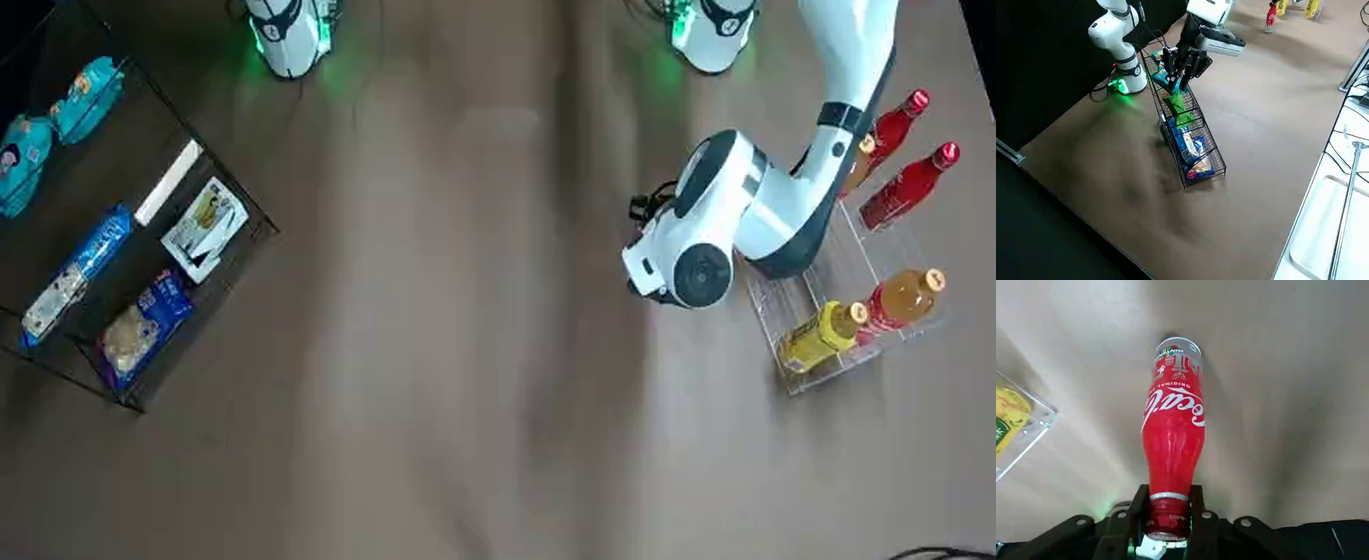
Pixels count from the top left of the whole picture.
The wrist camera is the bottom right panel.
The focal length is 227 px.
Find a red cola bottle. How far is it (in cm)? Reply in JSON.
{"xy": [1174, 420], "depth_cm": 15.9}
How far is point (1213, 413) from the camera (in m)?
0.331
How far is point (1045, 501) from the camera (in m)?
0.569
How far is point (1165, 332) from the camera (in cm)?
24.3
